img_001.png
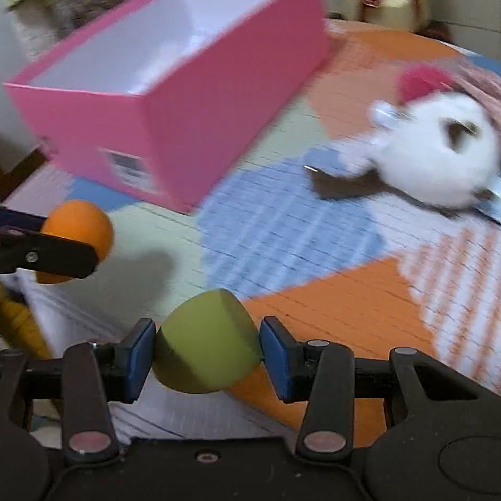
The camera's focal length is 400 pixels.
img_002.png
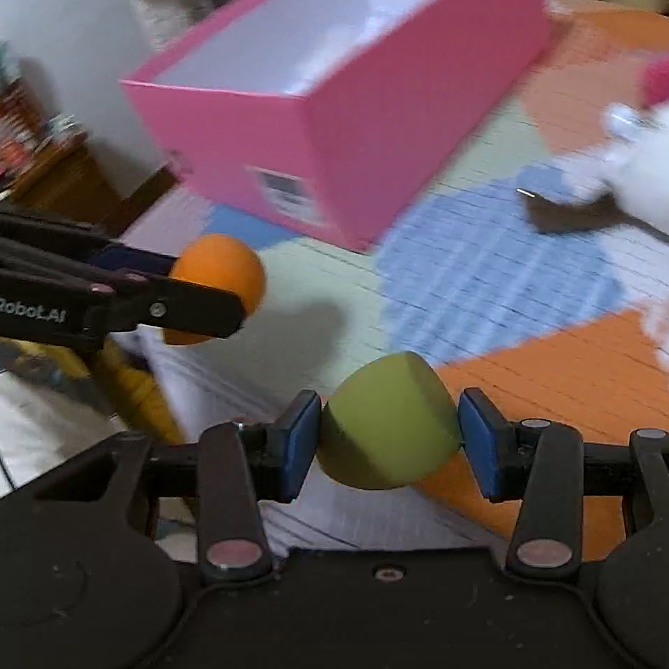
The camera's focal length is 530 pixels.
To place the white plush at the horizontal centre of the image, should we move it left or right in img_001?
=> Left
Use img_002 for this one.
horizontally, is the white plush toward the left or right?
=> Right
